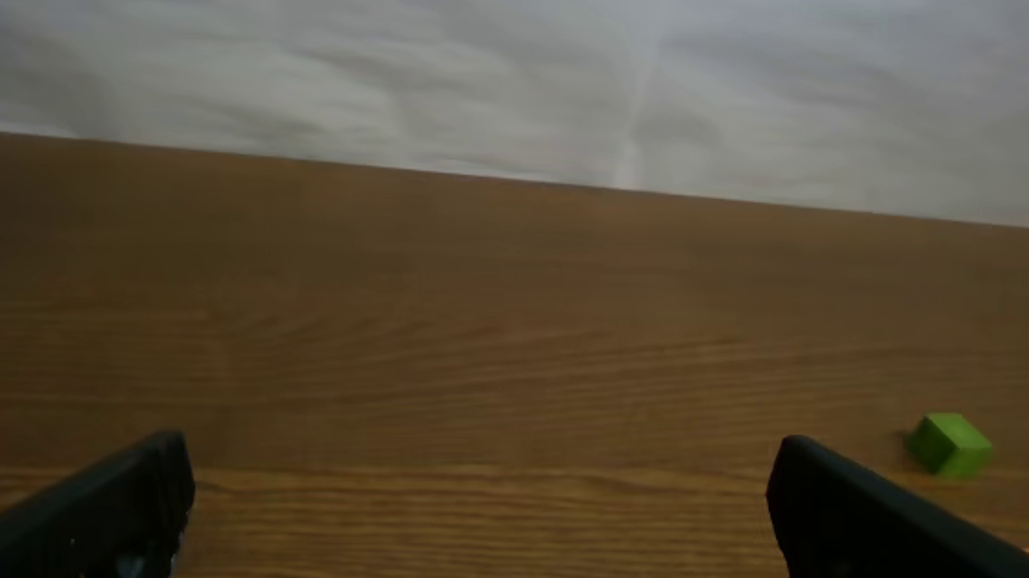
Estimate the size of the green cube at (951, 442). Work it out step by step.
Real size ~ 3.9 cm
Edges: (928, 471), (968, 422)
Size in pixels = sqrt((968 - 928)**2 + (471 - 422)**2) = 63 px
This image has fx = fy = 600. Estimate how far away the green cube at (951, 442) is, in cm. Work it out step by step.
Depth = focal length * real size / size in pixels = 600 * 3.9 / 63 = 37.1 cm
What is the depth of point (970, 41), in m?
0.626
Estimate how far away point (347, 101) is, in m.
0.597
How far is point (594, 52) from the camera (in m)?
0.596
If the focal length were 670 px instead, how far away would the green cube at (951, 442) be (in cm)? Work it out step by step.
Depth = focal length * real size / size in pixels = 670 * 3.9 / 63 = 41.5 cm
